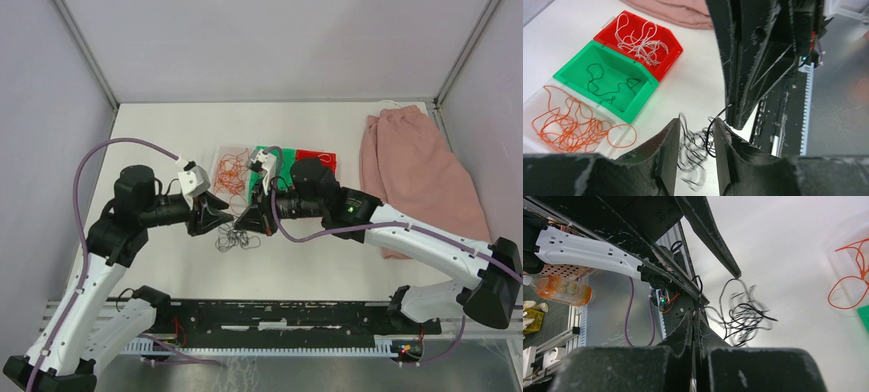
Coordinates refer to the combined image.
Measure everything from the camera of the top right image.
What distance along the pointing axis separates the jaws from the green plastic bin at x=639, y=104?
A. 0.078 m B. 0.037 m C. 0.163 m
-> C
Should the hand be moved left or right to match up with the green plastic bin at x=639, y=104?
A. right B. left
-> B
